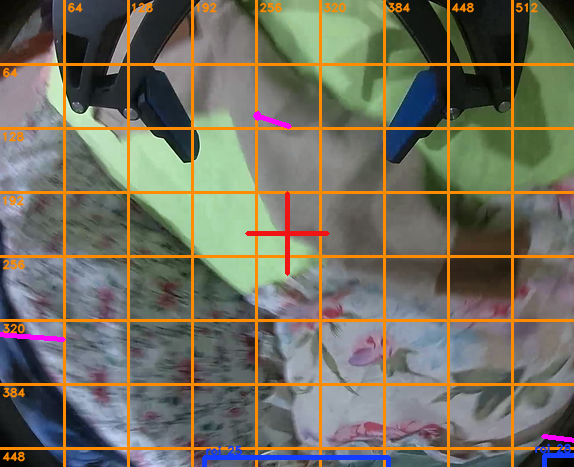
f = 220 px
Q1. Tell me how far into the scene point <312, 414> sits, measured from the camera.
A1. ~16.1 cm.

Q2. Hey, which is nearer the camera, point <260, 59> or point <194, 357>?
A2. Point <260, 59>.

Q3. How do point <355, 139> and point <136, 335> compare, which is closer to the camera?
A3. Point <355, 139>.

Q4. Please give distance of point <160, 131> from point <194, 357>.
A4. ~26.7 cm.

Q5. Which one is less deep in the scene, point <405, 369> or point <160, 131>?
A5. Point <160, 131>.

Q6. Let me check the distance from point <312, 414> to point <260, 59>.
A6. ~32.5 cm.

